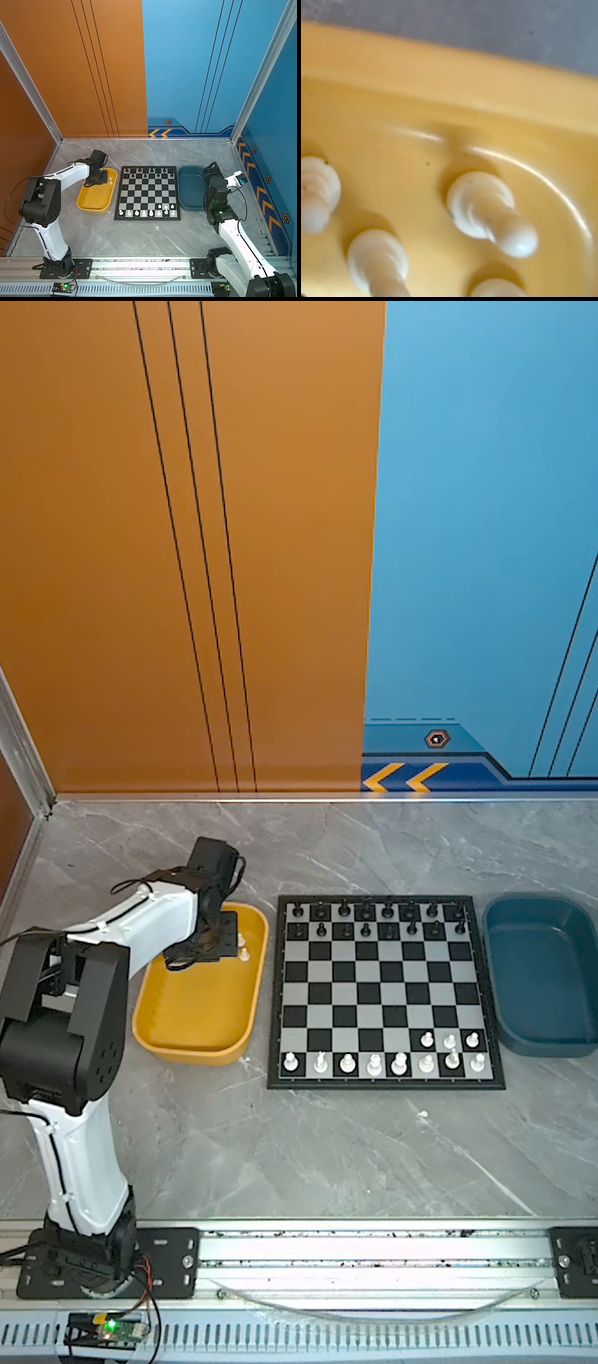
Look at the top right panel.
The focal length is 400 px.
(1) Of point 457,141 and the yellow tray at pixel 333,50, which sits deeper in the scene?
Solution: Point 457,141 is more distant.
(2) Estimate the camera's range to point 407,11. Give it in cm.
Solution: About 10.8 cm.
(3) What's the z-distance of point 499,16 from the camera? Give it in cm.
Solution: It's 11.6 cm away.
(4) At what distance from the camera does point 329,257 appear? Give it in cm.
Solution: 11.2 cm, roughly.
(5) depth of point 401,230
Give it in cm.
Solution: Point 401,230 sits about 11.7 cm away.
